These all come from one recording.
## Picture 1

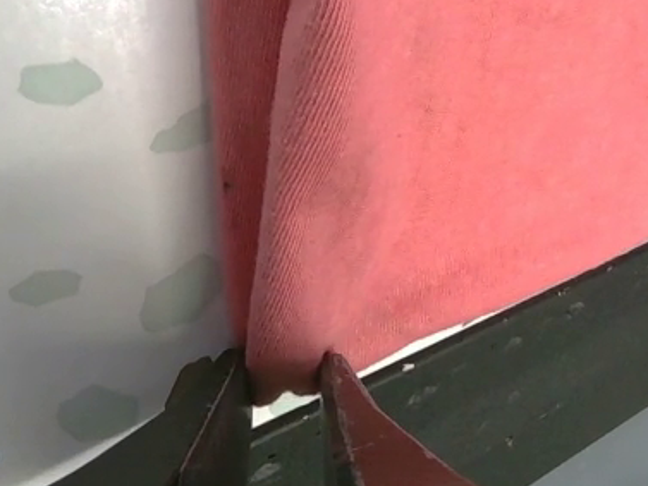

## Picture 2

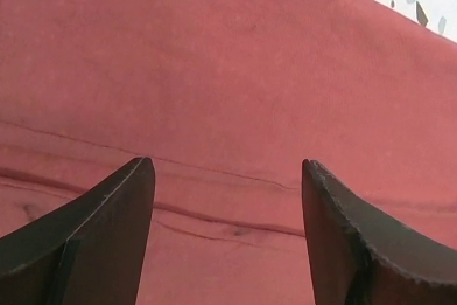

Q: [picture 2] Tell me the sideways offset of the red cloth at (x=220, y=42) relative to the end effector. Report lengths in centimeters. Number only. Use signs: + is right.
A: -0.7
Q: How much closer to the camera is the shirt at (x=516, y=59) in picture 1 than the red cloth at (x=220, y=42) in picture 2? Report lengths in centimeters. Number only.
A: 9.6
